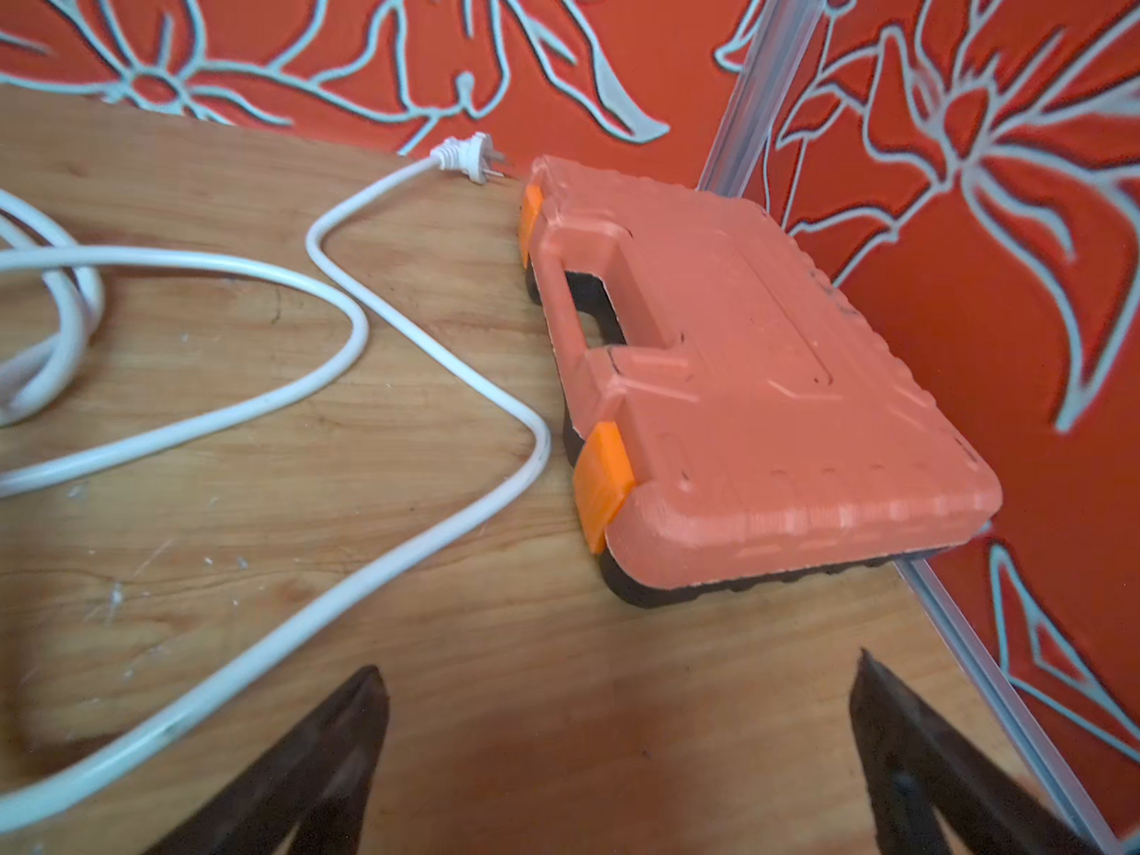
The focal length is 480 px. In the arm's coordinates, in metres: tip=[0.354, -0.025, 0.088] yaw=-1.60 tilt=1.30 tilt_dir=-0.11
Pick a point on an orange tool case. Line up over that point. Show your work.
Orange tool case: at (750, 384)
Going straight down, the gripper lands at: (555, 783)
Gap right in the picture ≈ 0.060 m
Gap up in the picture ≈ 0.126 m
Picture right, in the arm's axes = (cos(yaw), sin(yaw)) = (cos(-1.60), sin(-1.60)) = (-0.029, -1.000)
Picture up, in the arm's axes = (-sin(yaw), cos(yaw)) = (1.000, -0.029)
Move = gap right × picture right + gap up × picture up = 0.060 × (-0.029, -1.000) + 0.126 × (1.000, -0.029) = (0.124, -0.064) m
Target = tip + move = (0.354, -0.025) + (0.124, -0.064) = (0.478, -0.089) m
Distance to move = √(0.124² + (-0.064)²) = 0.140 m
Lined up to begin with (within 0.02 m)? 0.140 ≥ 0.02, so no
